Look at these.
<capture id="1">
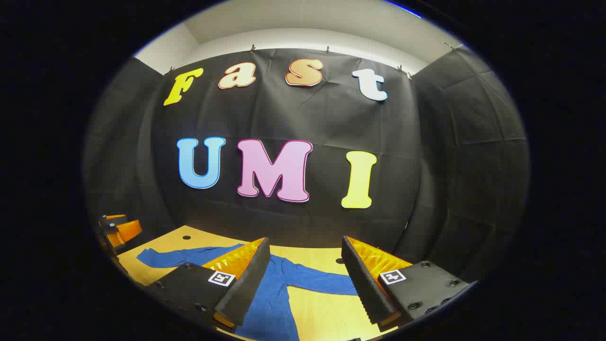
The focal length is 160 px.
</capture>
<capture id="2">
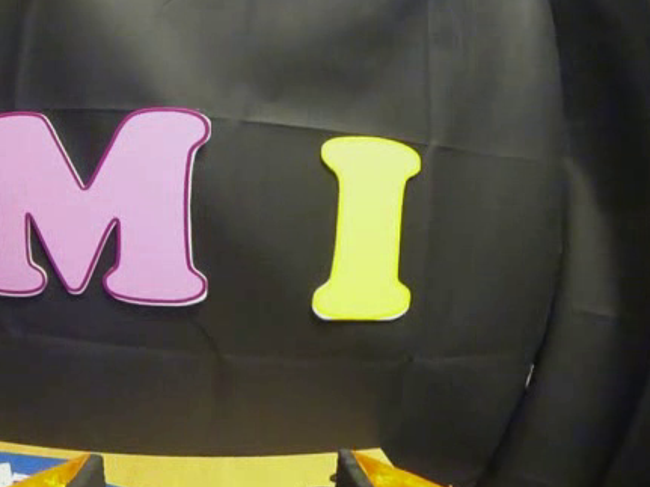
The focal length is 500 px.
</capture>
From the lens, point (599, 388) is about 74.8 cm away.
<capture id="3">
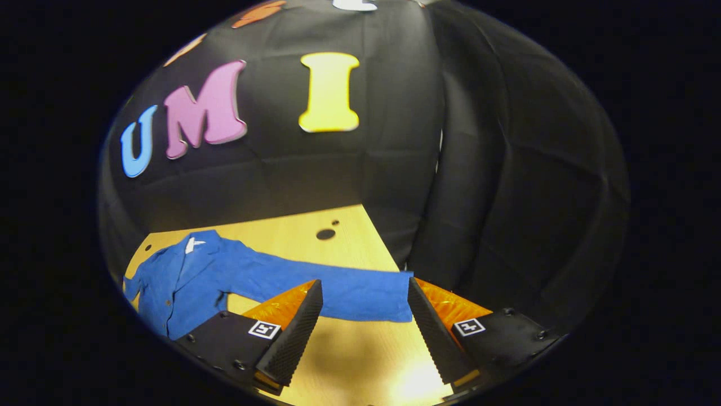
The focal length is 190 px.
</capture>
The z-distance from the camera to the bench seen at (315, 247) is 44.4 cm.
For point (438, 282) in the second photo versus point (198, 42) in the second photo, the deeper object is point (438, 282) in the second photo.
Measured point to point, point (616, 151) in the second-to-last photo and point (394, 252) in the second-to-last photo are 49.4 cm apart.
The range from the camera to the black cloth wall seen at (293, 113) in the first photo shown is 67.7 cm.
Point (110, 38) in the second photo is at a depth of 60.5 cm.
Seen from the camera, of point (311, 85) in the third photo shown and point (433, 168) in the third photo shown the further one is point (433, 168) in the third photo shown.
